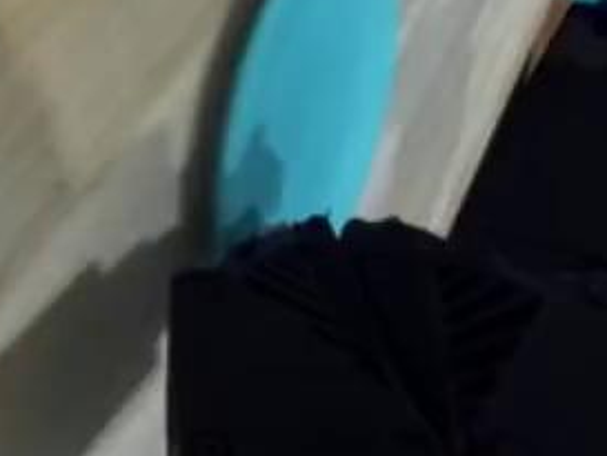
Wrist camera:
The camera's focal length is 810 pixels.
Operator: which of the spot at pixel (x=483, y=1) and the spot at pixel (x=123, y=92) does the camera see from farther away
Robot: spot at pixel (x=483, y=1)
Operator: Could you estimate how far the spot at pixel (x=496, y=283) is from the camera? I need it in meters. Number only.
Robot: 0.173
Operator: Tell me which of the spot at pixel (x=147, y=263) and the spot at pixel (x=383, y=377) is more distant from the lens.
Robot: spot at pixel (x=147, y=263)
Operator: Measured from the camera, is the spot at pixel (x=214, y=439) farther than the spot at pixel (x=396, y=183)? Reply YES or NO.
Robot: NO.
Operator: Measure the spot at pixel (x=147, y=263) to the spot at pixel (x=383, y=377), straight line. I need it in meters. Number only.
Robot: 0.057
